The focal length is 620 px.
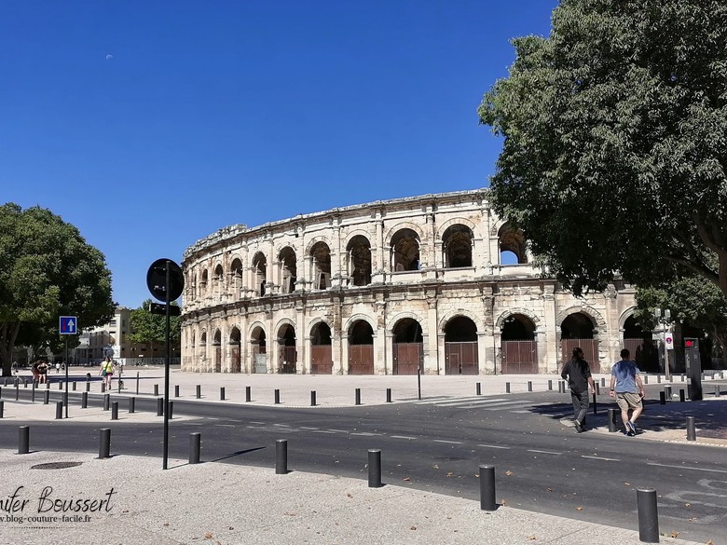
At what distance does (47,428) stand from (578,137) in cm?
1365

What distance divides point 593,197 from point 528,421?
6.33 metres

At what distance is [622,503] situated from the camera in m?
7.04

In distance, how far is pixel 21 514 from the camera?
6.42 meters

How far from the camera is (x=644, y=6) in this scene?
1154 cm

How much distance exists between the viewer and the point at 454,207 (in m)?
43.1

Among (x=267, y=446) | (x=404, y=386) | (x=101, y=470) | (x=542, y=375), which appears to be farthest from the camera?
(x=542, y=375)

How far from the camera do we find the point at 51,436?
1310cm

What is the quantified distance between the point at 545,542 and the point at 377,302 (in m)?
39.2

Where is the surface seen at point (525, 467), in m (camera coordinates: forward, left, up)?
(9.30, -2.41, -2.90)

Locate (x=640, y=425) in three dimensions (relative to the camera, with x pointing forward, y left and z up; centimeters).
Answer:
(1462, -647, -357)

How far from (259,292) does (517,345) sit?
23.1 meters

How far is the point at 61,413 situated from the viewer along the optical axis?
56.5ft

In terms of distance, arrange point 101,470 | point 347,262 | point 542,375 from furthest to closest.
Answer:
point 347,262
point 542,375
point 101,470

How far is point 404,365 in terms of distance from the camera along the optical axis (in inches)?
1728

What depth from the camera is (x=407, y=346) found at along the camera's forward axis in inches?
1733

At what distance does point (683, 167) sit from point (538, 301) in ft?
103

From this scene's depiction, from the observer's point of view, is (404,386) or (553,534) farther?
(404,386)

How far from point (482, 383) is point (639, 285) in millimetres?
17608

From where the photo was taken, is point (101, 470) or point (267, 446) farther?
point (267, 446)

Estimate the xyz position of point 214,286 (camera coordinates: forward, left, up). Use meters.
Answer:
(60.27, 14.52, -1.37)

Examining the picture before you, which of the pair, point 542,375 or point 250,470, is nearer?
point 250,470

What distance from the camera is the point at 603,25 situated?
1166 centimetres
